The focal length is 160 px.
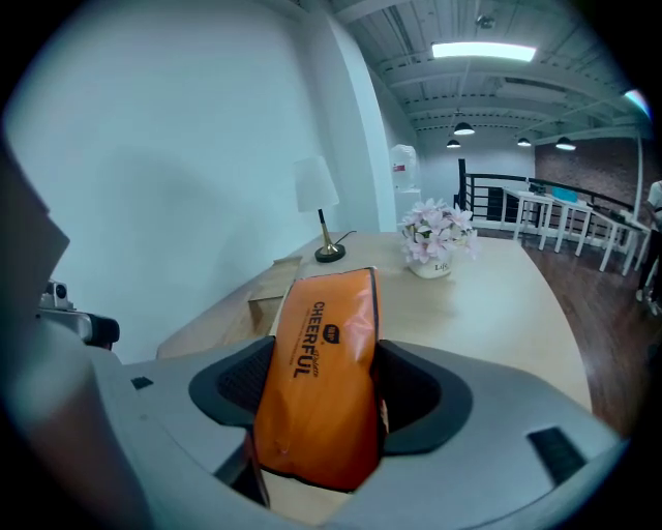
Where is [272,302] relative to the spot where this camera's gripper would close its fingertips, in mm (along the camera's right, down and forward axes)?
(-122, 42, 246)

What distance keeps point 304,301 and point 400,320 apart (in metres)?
0.276

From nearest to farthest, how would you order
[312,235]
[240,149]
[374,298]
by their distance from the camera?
[374,298], [240,149], [312,235]

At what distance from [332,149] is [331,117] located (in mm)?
229

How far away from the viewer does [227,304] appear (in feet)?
1.613

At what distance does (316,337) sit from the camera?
0.286 feet

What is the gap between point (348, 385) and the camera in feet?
0.226

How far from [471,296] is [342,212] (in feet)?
3.269

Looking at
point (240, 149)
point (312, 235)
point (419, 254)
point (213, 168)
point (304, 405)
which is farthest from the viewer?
point (312, 235)

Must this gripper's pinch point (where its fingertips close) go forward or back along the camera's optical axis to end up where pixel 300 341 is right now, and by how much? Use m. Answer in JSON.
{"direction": "back", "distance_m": 0.018}

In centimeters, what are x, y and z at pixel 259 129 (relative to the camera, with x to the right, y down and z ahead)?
(-30.4, -59.5, 54.4)

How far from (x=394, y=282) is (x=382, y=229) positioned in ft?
2.666

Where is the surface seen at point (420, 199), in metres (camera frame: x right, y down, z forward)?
(0.954, -0.645, 1.395)

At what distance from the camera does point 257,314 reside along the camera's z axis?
36.6cm

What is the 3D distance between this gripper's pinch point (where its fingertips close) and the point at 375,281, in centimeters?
5.9

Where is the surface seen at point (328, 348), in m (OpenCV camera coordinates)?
(0.001, 0.048, 0.081)

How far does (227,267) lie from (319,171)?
1.589ft

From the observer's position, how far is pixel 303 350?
83 mm

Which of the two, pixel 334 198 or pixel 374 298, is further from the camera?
pixel 334 198

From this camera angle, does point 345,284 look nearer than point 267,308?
Yes

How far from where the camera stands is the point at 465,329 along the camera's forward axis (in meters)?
0.231

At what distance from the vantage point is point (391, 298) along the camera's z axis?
0.365 meters

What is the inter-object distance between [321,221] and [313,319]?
1.735ft

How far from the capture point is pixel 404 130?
9.492ft

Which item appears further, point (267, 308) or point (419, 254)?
point (267, 308)

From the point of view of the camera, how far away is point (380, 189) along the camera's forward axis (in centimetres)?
104.7

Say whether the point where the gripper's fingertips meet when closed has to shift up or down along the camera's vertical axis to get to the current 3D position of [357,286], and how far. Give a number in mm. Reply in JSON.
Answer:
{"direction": "up", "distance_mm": 36}
